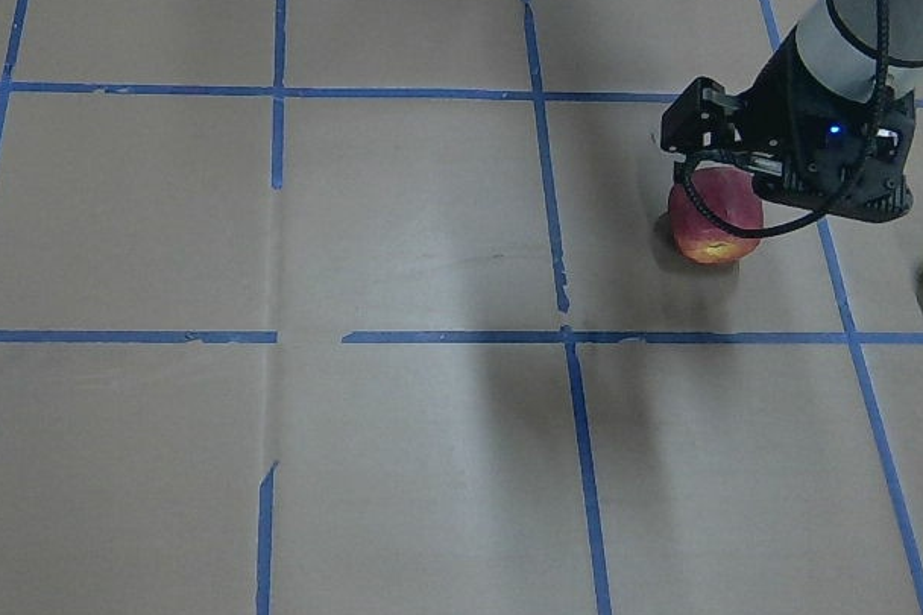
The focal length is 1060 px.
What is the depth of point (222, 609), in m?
0.747
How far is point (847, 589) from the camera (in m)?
0.774
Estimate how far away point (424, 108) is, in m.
0.975
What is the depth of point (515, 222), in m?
0.917
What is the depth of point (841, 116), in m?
0.616
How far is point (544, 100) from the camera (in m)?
0.981
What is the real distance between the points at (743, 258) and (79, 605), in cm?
59.3
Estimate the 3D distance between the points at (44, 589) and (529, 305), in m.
0.427
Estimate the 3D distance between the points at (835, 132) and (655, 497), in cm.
33.1
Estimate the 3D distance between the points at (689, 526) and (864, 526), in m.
0.132
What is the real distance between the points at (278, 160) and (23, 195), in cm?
22.0
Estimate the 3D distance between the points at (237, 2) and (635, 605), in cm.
62.7
